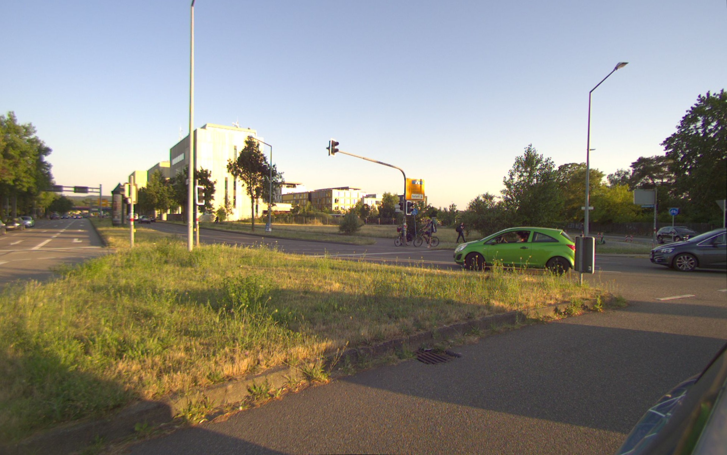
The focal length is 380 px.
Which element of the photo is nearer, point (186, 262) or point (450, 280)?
point (450, 280)

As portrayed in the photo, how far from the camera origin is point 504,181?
31.8 metres

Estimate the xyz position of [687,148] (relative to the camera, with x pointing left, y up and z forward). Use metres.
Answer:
(-46.98, 10.21, 53.62)

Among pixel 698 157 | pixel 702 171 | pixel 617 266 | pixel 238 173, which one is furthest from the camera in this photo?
pixel 698 157

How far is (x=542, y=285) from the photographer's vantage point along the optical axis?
7.84 meters

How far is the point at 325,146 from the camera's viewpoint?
21639 millimetres

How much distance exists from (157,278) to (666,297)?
10.6 metres

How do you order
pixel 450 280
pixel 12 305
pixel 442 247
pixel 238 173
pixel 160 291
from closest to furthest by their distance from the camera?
pixel 12 305
pixel 160 291
pixel 450 280
pixel 442 247
pixel 238 173

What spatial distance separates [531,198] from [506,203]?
2153mm

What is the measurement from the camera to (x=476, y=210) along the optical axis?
32.2m

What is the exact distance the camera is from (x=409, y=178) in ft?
85.9

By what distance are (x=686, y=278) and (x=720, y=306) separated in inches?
182

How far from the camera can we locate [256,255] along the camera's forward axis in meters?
12.6

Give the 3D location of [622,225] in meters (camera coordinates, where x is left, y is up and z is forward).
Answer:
(-45.72, -0.33, 65.08)

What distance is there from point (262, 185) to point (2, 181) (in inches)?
1318

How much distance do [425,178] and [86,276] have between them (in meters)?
21.6

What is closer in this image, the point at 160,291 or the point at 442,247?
the point at 160,291

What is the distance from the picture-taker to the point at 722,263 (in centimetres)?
1297

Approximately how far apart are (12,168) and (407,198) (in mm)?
48804

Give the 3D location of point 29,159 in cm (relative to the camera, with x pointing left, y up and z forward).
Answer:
(3968, 744, 4529)

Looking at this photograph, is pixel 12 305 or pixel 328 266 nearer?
pixel 12 305

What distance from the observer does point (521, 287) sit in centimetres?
713

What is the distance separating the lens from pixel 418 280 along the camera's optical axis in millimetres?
8001
